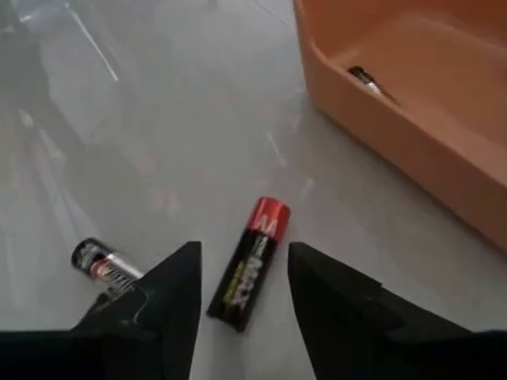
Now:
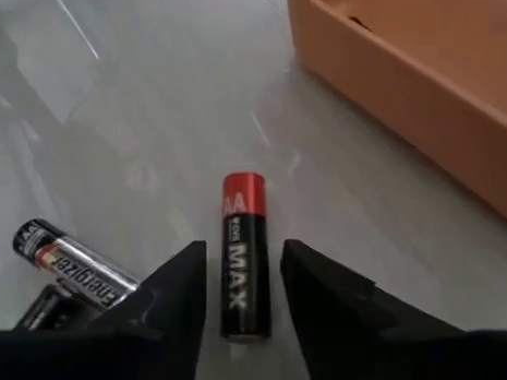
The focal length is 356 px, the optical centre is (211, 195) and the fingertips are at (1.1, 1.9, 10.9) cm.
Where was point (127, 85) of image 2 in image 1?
[151, 113]
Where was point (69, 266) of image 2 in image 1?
[120, 277]
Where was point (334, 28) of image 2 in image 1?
[339, 82]
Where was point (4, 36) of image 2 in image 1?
[40, 67]
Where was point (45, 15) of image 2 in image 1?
[68, 37]
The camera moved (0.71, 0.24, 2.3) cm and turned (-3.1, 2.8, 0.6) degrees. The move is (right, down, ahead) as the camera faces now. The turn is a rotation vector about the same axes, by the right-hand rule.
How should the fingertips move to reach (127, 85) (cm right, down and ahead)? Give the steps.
Same point in image 1: (151, 113)
Lens distortion: small
Corrected for the turn = (151, 113) rotated by (3.1, -2.8, -0.6) degrees = (131, 92)
Disparity in y = 92 - 85 = 7 px, too small to triangulate
Estimated depth ≈ 15.7 cm
Right of the camera = (x - centre x) × depth / focal length = (127 - 211) × 15.7 / 356 = -3.7 cm
Down from the camera = (y - centre y) × depth / focal length = (85 - 195) × 15.7 / 356 = -4.9 cm
Offset = (right, down, depth) - fingertips = (-3.7, -4.9, 15.7) - (1.1, 1.9, 10.9) = (-4.8, -6.8, 4.8) cm
Between the fingers? no
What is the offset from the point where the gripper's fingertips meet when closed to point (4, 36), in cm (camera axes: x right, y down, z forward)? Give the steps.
Same point in image 1: (40, 67)
Lens distortion: small
Corrected for the turn = (40, 67) rotated by (3.1, -2.8, -0.6) degrees = (13, 43)
Disparity in x = 13 - 4 = 9 px, too small to triangulate
Estimated depth ≈ 18.9 cm
Right of the camera ≈ -11.2 cm
Down from the camera ≈ -8.5 cm
Offset = (right, down, depth) - fingertips = (-11.2, -8.5, 18.9) - (1.1, 1.9, 10.9) = (-12.3, -10.4, 8.0) cm
Between the fingers? no
